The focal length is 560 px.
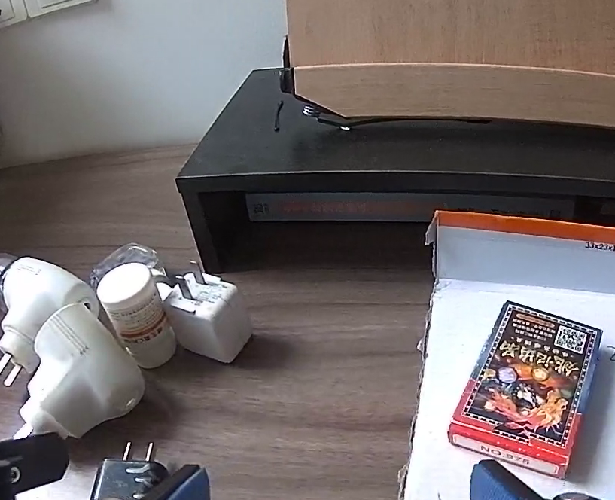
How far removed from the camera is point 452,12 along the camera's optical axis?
32.6 centimetres

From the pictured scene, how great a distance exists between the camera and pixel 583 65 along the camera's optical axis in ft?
1.04

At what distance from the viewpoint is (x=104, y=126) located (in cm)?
57.1

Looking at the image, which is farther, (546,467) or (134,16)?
(134,16)

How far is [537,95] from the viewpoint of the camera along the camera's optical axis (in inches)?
12.65

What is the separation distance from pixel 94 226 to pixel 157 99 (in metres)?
0.16

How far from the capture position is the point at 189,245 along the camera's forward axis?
41.1 cm

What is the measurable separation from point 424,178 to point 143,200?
0.874ft

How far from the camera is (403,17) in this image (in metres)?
0.33

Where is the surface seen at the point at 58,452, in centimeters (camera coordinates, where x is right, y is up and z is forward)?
(-9.4, -7.2, 18.5)

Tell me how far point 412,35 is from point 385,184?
0.10 metres

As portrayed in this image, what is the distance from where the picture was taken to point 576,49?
0.32 m

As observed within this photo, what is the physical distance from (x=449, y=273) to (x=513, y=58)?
0.15 metres

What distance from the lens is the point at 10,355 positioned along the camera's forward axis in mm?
303

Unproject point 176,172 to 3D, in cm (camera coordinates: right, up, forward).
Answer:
(-12.2, 7.4, 51.2)

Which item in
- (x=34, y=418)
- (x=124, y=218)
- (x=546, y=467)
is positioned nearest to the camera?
(x=546, y=467)

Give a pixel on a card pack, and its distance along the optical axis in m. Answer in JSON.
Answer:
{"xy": [525, 387], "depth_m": 0.245}

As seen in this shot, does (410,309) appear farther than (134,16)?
No
